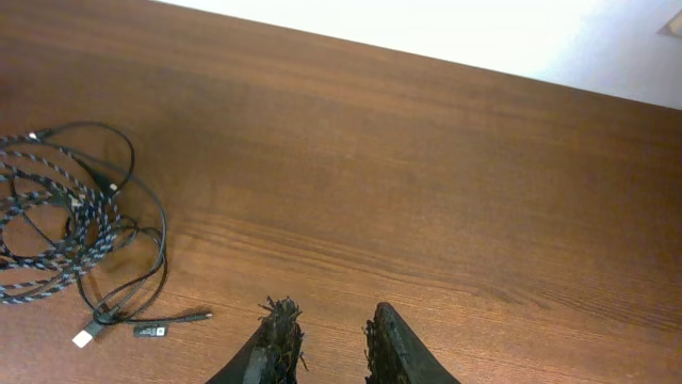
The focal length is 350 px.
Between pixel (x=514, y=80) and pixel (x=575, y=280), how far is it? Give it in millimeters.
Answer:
Approximately 365 mm.
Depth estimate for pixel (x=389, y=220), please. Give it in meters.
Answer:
0.477 m, roughly.
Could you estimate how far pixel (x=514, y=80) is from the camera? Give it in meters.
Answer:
Maybe 0.634 m.
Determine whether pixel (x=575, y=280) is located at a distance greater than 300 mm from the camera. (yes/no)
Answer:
Yes.
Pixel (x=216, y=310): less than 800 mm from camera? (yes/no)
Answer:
Yes.
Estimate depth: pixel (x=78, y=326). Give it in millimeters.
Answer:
It's roughly 378 mm from the lens.
